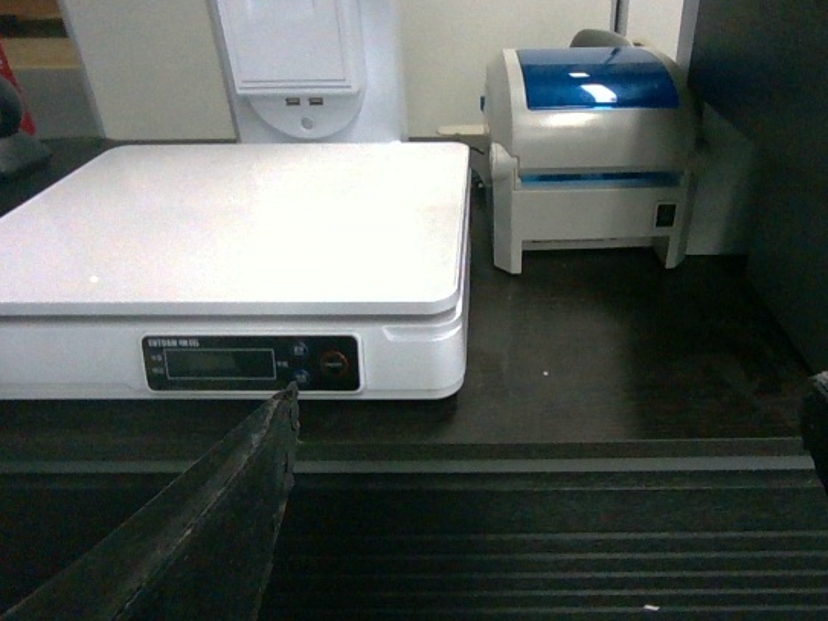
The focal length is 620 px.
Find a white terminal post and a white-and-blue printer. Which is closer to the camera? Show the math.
White terminal post: at (296, 20), depth ≈ 57.8 cm
White-and-blue printer: at (595, 156), depth ≈ 50.1 cm
Depths: 50.1 < 57.8
Answer: white-and-blue printer
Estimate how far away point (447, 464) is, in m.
0.391
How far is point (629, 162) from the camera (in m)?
0.506
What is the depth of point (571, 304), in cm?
52.0
